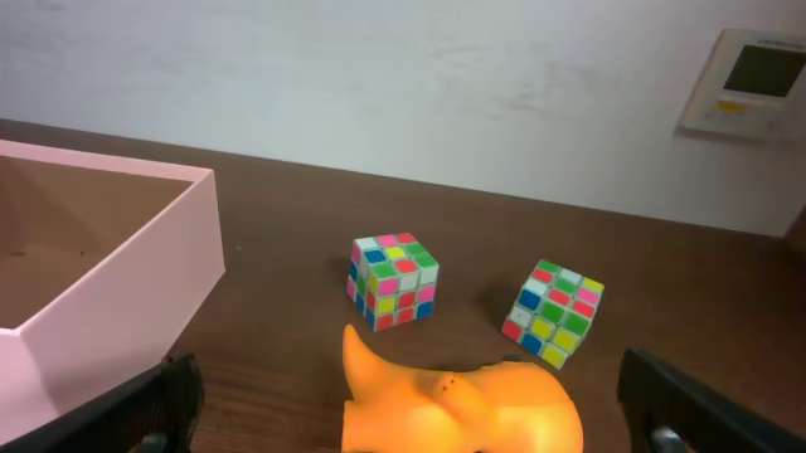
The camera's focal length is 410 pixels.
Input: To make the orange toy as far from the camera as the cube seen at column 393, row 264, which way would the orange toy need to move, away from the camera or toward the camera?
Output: away from the camera
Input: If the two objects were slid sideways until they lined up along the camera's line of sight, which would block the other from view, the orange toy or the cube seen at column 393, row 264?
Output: the orange toy
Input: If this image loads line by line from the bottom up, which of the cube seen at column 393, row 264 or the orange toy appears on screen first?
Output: the orange toy
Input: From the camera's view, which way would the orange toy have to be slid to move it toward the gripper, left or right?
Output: left
